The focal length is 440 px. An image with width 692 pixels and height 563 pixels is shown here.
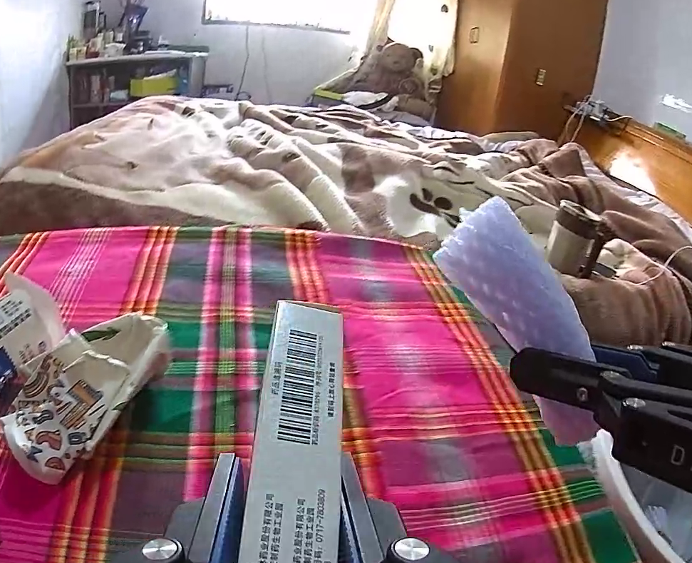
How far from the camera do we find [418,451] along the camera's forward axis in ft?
0.79

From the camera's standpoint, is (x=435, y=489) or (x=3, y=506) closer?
(x=3, y=506)

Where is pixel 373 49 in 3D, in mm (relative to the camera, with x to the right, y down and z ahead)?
(197, -1355, 2301)

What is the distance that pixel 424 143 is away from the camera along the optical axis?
148.3cm

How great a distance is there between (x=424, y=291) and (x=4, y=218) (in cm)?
55.9

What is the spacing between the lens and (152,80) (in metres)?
1.93

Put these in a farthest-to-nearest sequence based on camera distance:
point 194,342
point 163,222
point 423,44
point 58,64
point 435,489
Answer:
point 423,44, point 58,64, point 163,222, point 194,342, point 435,489

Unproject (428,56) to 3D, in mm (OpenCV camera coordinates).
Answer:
(527, -1364, 2376)

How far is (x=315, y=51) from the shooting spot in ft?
7.85

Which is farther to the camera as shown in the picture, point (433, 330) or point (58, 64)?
point (58, 64)

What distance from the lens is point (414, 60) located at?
2347 mm

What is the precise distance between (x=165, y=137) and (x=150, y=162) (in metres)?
0.23

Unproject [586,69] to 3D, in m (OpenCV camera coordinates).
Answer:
(1.252, -1.126, 1.820)

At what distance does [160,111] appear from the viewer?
3.953ft

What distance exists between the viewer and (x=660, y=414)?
3.85 inches

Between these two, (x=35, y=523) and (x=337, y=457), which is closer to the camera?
(x=337, y=457)

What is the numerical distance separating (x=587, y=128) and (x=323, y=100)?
4.448ft

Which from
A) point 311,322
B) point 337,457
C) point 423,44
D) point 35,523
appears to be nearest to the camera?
point 337,457

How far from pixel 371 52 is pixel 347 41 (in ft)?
0.66

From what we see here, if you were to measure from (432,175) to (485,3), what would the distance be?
1.75 meters

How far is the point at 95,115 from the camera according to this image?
199.0cm

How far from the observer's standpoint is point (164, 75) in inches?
77.84

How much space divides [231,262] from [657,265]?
87.6 centimetres
